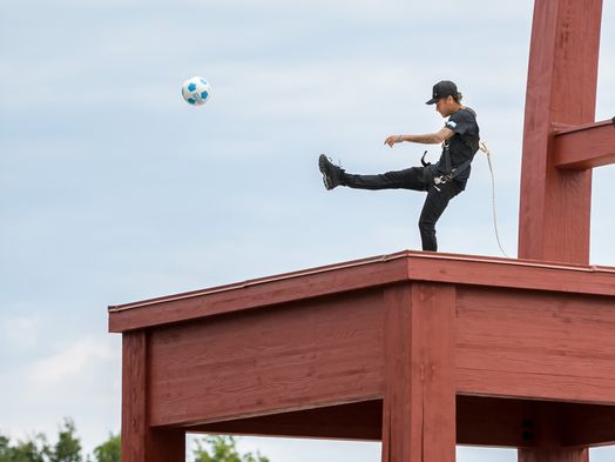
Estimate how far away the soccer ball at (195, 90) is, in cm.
1779.0
